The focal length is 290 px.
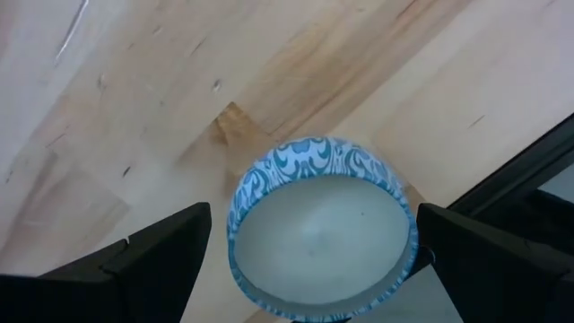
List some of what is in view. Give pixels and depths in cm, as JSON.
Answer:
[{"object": "blue-patterned candle jar", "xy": [324, 234], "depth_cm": 9.6}]

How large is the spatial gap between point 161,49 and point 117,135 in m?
0.04

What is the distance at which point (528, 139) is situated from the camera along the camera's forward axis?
0.12 m

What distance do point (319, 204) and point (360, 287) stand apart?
3.8 cm

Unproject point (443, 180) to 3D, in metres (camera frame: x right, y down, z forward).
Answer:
(0.065, 0.007, 0.121)

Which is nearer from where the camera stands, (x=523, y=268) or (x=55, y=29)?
(x=523, y=268)

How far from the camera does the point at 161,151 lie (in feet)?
0.36

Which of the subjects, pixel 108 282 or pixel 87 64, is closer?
pixel 108 282

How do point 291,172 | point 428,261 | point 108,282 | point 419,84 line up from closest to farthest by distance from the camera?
point 108,282 → point 291,172 → point 419,84 → point 428,261

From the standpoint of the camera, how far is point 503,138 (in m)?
0.12

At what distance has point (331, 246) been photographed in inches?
3.85

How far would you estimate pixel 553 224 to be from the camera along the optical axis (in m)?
0.13

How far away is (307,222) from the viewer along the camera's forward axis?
9.3 centimetres

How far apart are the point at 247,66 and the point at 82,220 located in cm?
9.5

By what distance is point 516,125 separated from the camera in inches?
4.44

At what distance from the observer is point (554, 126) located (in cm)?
11.4

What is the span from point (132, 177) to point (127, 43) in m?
0.05

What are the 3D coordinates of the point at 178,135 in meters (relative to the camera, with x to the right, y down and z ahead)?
(-0.042, -0.011, 0.108)
